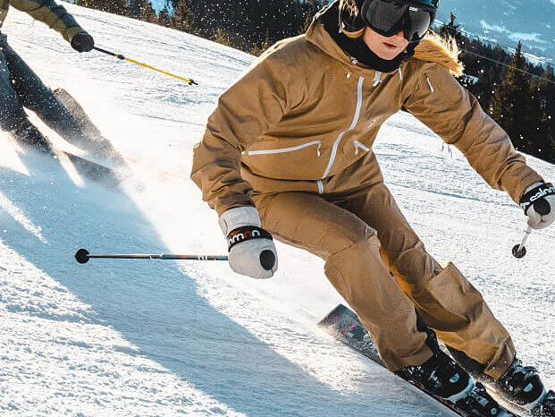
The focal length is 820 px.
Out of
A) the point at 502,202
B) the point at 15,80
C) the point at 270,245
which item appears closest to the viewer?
the point at 270,245

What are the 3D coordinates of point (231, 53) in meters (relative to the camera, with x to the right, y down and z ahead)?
(-1.05, -3.69, 19.43)

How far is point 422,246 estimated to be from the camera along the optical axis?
10.7ft

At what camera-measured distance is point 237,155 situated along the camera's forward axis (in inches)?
118

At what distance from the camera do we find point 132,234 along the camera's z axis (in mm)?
4427

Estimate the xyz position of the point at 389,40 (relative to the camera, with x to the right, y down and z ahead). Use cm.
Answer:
(42, -63, 304)

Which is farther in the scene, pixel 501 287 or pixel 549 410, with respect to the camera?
pixel 501 287

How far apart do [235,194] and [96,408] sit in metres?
0.90

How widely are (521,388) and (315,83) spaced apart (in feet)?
4.42

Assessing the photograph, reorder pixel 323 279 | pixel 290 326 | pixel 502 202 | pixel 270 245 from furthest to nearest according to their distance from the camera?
pixel 502 202 → pixel 323 279 → pixel 290 326 → pixel 270 245

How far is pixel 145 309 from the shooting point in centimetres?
329

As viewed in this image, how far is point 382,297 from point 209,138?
0.86 metres

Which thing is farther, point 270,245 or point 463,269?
point 463,269

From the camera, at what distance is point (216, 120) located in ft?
9.90

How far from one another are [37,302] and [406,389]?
1.39 metres

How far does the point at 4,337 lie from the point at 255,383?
814 millimetres

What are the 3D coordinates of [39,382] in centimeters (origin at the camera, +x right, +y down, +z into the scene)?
(-67, 49, 241)

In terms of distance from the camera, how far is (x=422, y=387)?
9.29 ft

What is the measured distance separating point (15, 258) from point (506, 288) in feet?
8.72

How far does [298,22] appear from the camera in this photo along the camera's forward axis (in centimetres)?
6803

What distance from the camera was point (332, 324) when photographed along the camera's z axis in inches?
133

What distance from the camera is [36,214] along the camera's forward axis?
172 inches

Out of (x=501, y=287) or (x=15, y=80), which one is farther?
(x=15, y=80)
